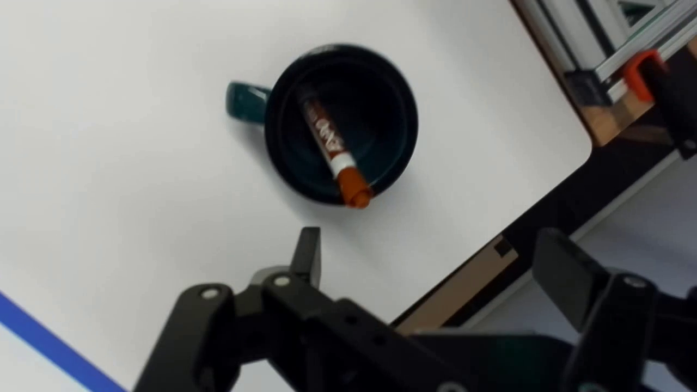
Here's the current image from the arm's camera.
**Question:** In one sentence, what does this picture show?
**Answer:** It shows a view from above of a dark mug holding a marker on a white surface, with a black gripper in the foreground.

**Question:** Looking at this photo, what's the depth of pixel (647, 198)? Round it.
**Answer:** 128 cm

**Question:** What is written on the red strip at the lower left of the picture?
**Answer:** The strip at the lower left is blue, not red, and no writing can be seen on it.

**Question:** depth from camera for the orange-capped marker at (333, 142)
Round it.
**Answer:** 28 cm

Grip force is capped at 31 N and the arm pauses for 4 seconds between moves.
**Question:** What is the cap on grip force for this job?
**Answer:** The grip force is capped at 31 N.

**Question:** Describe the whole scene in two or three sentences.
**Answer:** A dark mug with a teal handle sits on a white surface, with an orange-capped marker lying inside it. Black gripper fingers reach in from the bottom of the view, and a strip of blue runs across the lower left corner. Metal framing and a black and orange object are visible at the upper right.

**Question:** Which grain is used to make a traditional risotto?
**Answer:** Rice

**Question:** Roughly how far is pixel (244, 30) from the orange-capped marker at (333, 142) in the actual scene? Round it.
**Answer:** 13 cm

